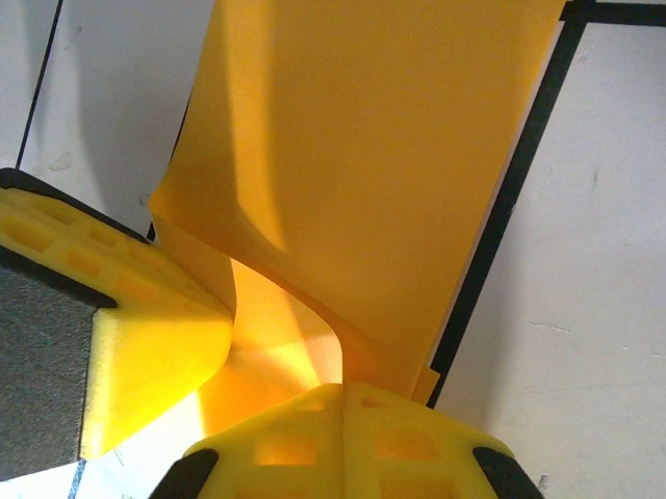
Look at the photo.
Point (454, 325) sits 8.5 centimetres from the camera.
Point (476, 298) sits 8.4 centimetres from the camera.
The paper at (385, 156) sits 9.5 centimetres from the camera.
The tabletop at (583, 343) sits 7.4 centimetres from the camera.
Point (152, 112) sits 13.9 centimetres from the camera.
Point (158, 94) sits 13.8 centimetres from the camera.
